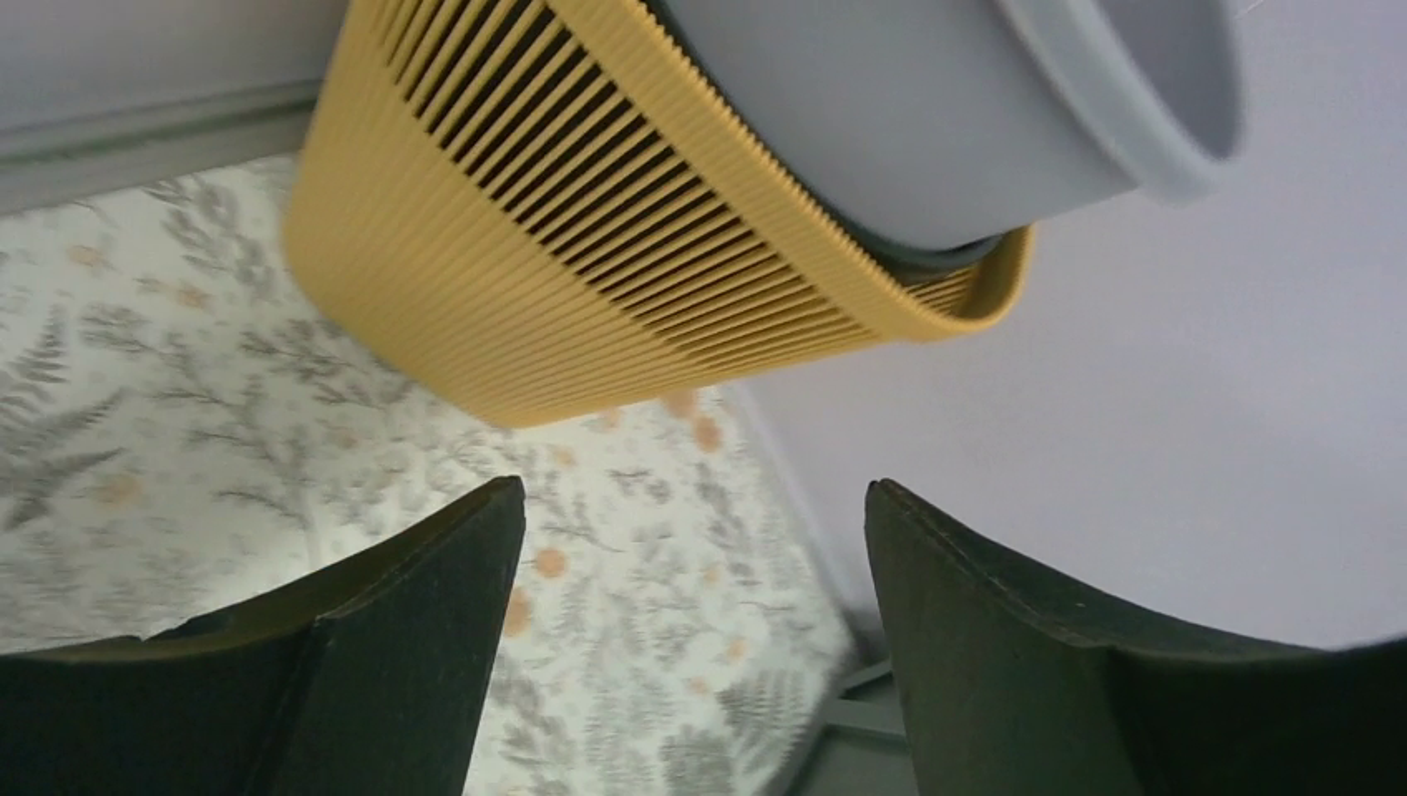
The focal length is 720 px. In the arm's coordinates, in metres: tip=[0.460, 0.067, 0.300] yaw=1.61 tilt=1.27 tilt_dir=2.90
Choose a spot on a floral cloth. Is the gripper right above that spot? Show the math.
Floral cloth: pixel (221, 448)
Where the gripper would land: (314, 563)
Error right in the picture ≈ -0.049 m
Error up in the picture ≈ 0.052 m
Picture right, in the arm's axes = (cos(yaw), sin(yaw)) = (cos(1.61), sin(1.61)) = (-0.039, 0.999)
Picture up, in the arm's axes = (-sin(yaw), cos(yaw)) = (-0.999, -0.039)
Move = error right · picture right + error up · picture up = -0.049 · (-0.039, 0.999) + 0.052 · (-0.999, -0.039) = (-0.050, -0.051) m
New position = tip + move = (0.460, 0.067) + (-0.050, -0.051) = (0.410, 0.016) m
Length of the move = √((-0.050)² + (-0.051)²) = 0.071 m
Lined up (within 0.02 m)? 0.071 ≥ 0.02, so no
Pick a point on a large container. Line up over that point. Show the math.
Large container: pixel (555, 232)
Where the gripper would land: (314, 563)
Error right in the picture ≈ 0.007 m
Error up in the picture ≈ 0.100 m
Picture right, in the arm's axes = (cos(yaw), sin(yaw)) = (cos(1.61), sin(1.61)) = (-0.039, 0.999)
Picture up, in the arm's axes = (-sin(yaw), cos(yaw)) = (-0.999, -0.039)
Move = error right · picture right + error up · picture up = 0.007 · (-0.039, 0.999) + 0.100 · (-0.999, -0.039) = (-0.100, 0.003) m
New position = tip + move = (0.460, 0.067) + (-0.100, 0.003) = (0.360, 0.070) m
Length of the move = √((-0.100)² + 0.003²) = 0.100 m
Lined up before moving (within 0.02 m)? 0.100 ≥ 0.02, so no
